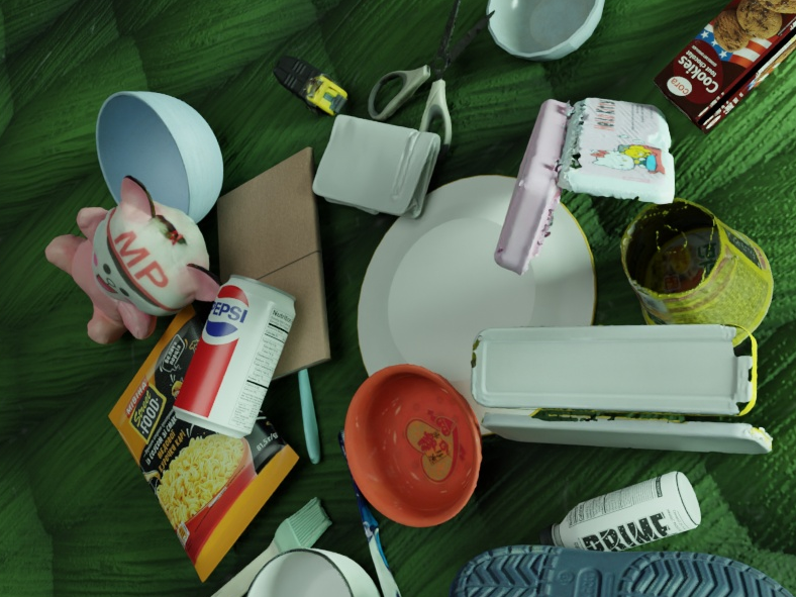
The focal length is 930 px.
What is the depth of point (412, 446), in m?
0.727
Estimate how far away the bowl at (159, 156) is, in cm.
94.4
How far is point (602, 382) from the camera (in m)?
0.631
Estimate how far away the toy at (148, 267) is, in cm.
90.9
